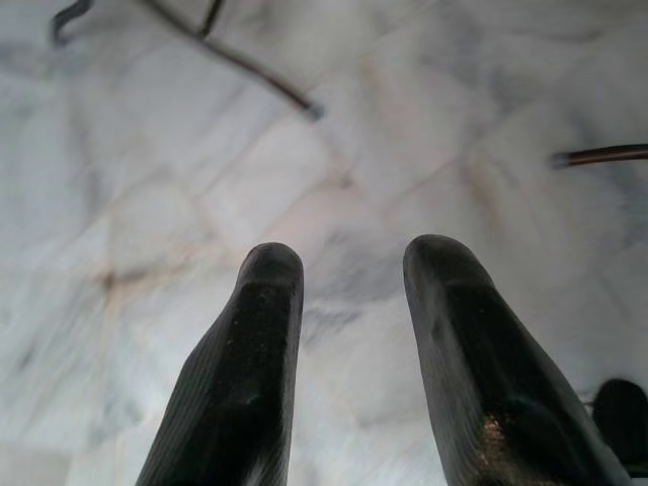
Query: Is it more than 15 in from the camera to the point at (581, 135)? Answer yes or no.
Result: Yes
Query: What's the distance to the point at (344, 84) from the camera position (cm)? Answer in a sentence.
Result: From the viewpoint of this photo, the point at (344, 84) is 80.9 cm away.
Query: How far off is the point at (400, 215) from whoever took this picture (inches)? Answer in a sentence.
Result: The distance from the camera to the point at (400, 215) is 29.1 in.
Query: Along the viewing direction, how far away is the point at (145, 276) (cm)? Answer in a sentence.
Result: The point at (145, 276) lies at roughly 78.2 cm from the camera.
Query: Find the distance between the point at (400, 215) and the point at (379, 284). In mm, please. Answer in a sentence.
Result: The distance from the point at (400, 215) to the point at (379, 284) is 136 mm.
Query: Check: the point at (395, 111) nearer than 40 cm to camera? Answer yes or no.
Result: No
